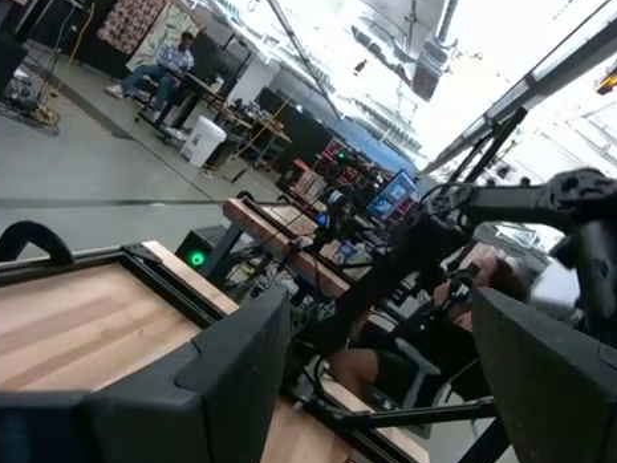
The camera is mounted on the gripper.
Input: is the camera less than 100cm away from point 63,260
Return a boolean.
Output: true
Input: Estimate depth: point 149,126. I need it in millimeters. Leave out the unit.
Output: 5995
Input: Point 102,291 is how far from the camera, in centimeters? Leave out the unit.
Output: 71.5
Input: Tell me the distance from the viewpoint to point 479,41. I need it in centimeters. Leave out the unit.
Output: 382.1
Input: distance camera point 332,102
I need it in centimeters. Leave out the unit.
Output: 545.6
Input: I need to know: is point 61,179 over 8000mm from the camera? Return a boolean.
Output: false
